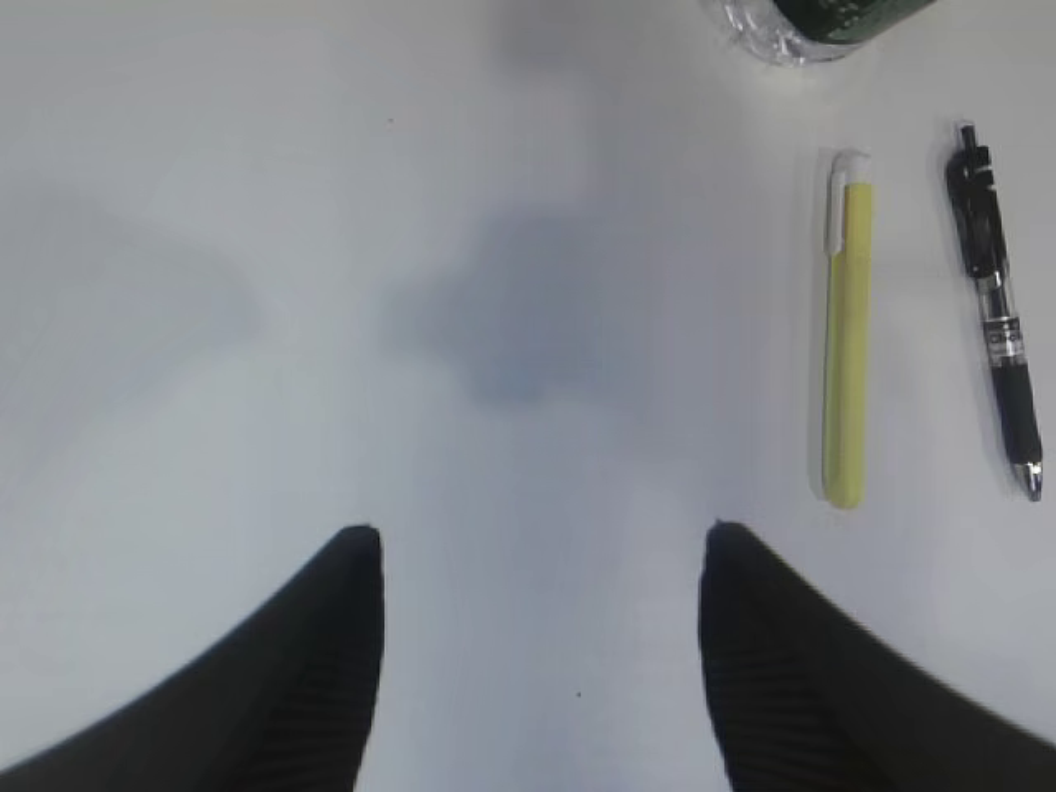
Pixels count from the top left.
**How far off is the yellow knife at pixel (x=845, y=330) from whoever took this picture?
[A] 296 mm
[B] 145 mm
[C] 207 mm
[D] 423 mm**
[A] 296 mm

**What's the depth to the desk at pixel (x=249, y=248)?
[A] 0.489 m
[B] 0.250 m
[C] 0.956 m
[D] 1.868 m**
[B] 0.250 m

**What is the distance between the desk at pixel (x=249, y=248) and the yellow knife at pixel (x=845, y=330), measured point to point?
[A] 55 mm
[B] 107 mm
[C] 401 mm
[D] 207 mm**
[D] 207 mm

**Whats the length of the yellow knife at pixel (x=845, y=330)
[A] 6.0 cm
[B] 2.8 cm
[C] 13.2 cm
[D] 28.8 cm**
[C] 13.2 cm

